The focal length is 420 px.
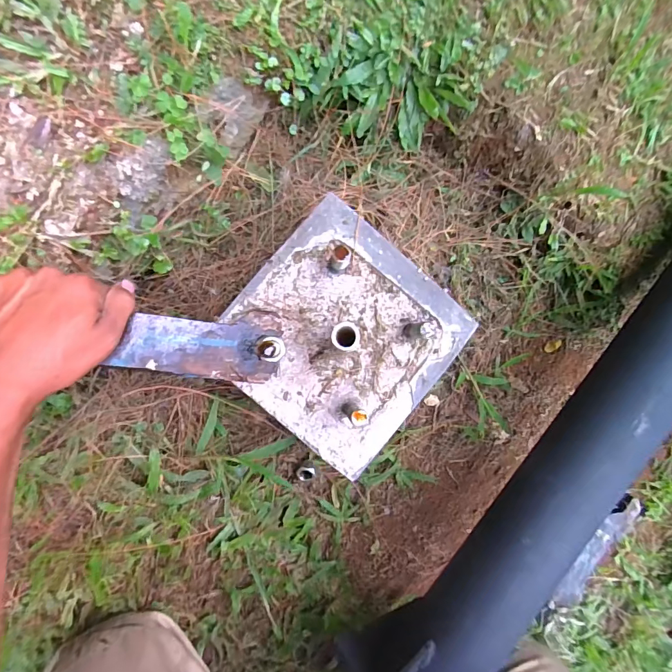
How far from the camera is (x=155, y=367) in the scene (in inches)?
14.58

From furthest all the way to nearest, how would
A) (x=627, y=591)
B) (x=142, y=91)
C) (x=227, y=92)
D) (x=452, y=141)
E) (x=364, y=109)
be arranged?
1. (x=627, y=591)
2. (x=452, y=141)
3. (x=364, y=109)
4. (x=227, y=92)
5. (x=142, y=91)

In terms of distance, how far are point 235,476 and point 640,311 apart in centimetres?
49.3

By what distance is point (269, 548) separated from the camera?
509mm

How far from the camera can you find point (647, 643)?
1.963 ft

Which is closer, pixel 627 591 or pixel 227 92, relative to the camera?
pixel 227 92

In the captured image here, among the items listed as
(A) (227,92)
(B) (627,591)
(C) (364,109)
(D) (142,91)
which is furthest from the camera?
(B) (627,591)

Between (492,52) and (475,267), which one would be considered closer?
(492,52)

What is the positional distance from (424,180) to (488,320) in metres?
0.199

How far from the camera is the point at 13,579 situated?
441 millimetres

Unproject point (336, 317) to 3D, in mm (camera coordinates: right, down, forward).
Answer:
(0, -19, 412)

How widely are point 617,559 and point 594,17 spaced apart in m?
0.669

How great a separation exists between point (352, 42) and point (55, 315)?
1.204ft

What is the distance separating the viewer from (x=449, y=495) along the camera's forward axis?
554mm

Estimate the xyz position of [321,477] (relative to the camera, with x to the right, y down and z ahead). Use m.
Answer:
(-0.018, 0.178, 0.531)

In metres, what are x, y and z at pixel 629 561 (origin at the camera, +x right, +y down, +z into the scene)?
(0.409, 0.315, 0.588)

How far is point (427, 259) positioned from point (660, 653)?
2.149 ft

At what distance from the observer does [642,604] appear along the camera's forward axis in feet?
1.954

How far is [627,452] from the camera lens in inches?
15.98

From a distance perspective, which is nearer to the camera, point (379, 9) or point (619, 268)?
point (379, 9)

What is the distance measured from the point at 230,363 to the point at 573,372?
0.462 metres

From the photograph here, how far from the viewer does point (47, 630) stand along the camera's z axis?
456mm

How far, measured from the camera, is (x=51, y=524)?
450 millimetres
